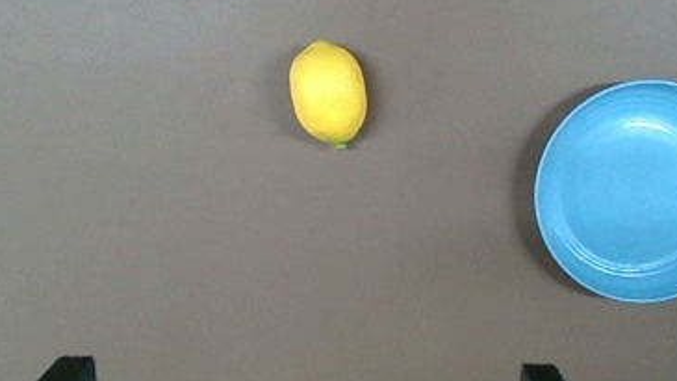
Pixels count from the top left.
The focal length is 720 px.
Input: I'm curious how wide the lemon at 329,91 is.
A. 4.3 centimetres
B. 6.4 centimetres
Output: B. 6.4 centimetres
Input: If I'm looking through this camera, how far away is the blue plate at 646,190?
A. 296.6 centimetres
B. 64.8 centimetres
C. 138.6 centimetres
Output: B. 64.8 centimetres
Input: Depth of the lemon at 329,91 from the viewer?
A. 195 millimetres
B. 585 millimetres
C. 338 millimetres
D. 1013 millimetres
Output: B. 585 millimetres
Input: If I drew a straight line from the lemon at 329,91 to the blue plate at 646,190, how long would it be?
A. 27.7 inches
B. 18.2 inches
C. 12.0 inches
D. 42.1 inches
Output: C. 12.0 inches
